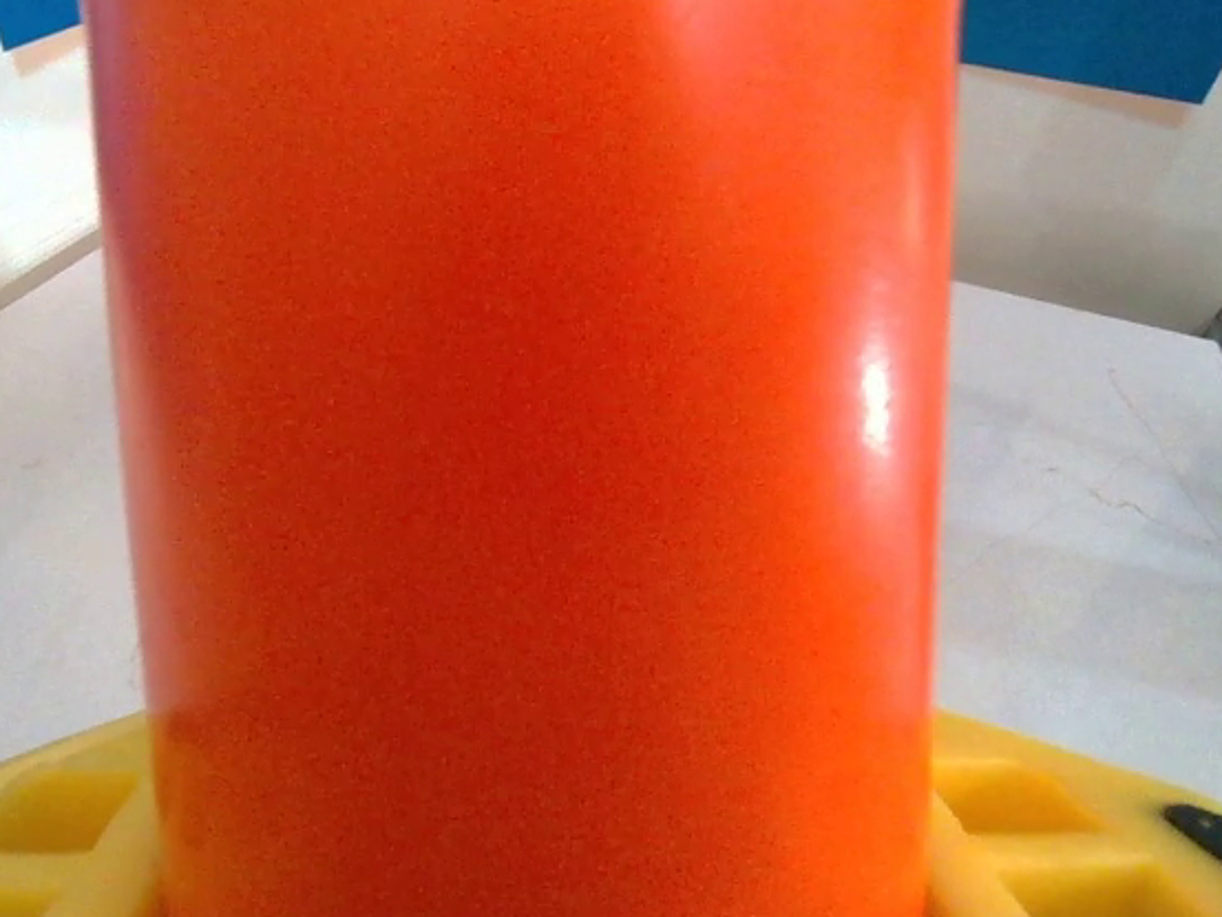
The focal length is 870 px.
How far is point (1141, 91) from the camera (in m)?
0.55
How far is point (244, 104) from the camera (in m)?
0.05
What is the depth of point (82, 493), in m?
0.41
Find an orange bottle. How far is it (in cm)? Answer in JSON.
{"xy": [529, 184], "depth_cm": 4.5}
